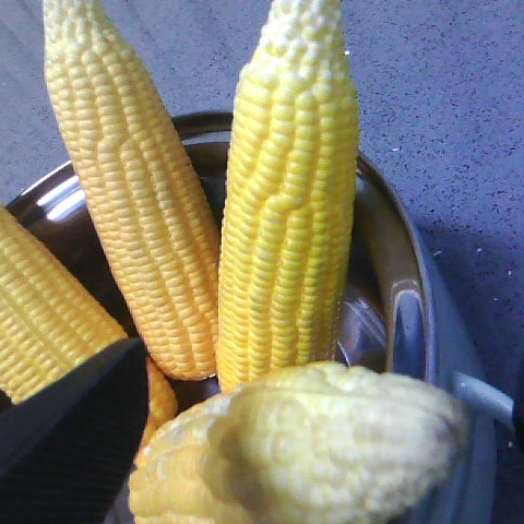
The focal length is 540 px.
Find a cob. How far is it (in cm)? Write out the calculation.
Location: (292, 155)
Edges: (227, 191), (353, 200)
Size in the image = sqrt((353 - 227)^2 + (200 - 191)^2) = 126 px
Real size: about 4.3 cm
Depth = focal length * real size / size in the image = 540 * 4.3 / 126 = 18.4 cm
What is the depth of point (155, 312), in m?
0.242
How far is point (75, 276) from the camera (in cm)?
28.6
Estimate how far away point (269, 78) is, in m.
0.164
